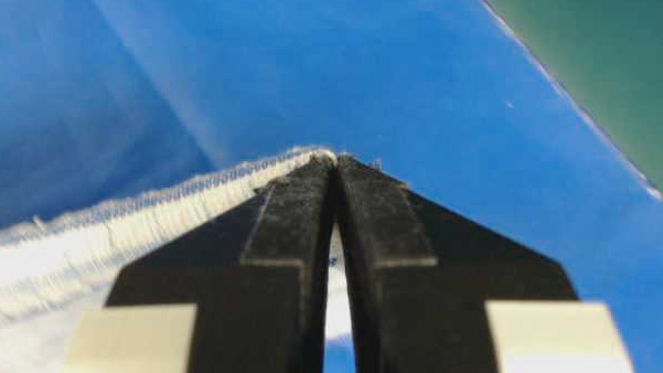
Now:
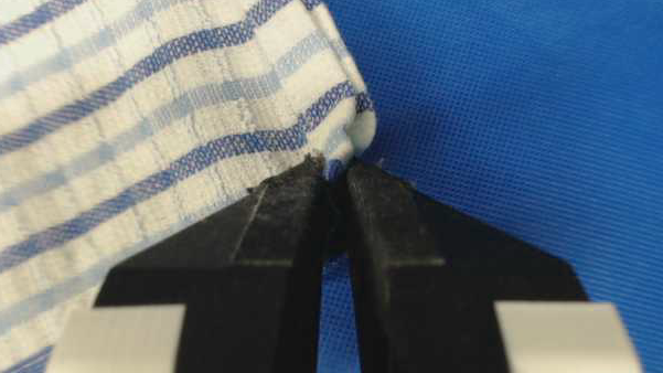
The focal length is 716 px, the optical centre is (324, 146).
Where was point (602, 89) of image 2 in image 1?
[405, 51]
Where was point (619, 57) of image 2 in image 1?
[411, 35]
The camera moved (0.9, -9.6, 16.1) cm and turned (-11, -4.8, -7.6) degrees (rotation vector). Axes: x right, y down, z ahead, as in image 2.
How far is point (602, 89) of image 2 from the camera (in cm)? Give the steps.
Match in image 1: (405, 51)
Lens distortion: small
Corrected for the turn = (405, 51) rotated by (11, 4.8, 7.6) degrees = (494, -80)
Parallax in y = -80 - 89 = -169 px
Pixels from centre = -80 - 146 = -226 px
Depth = (focal length * move down - pixels from centre * move ahead) / parallax = (716 * (-9.6) - (-226) * 16.1) / (-169) = (-6873.6 - (-3638.6)) / (-169) = -3235 / (-169) = 19.1 cm
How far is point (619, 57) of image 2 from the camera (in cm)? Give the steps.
Match in image 1: (411, 35)
Lens distortion: small
Corrected for the turn = (411, 35) rotated by (11, 4.8, 7.6) degrees = (503, -97)
Parallax in y = -97 - 57 = -154 px
Pixels from centre = -97 - 146 = -243 px
Depth = (focal length * move down - pixels from centre * move ahead) / parallax = (716 * (-9.6) - (-243) * 16.1) / (-154) = (-6873.6 - (-3912.3)) / (-154) = -2961.3 / (-154) = 19.2 cm
